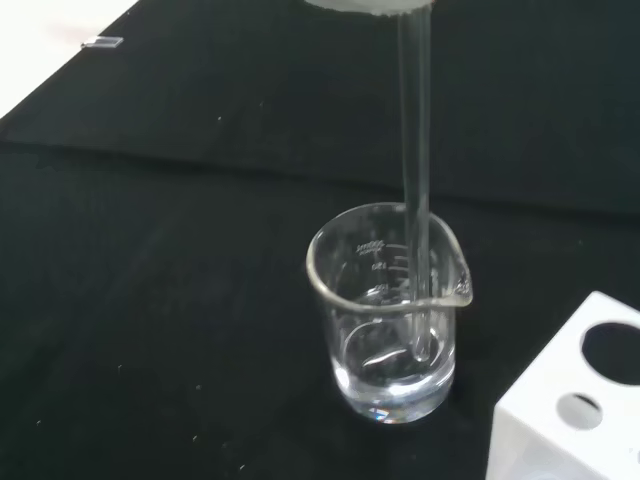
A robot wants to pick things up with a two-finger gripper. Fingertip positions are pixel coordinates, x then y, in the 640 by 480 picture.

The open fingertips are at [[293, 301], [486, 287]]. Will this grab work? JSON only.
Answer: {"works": true}

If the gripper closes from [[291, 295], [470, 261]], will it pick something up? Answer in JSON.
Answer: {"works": true}

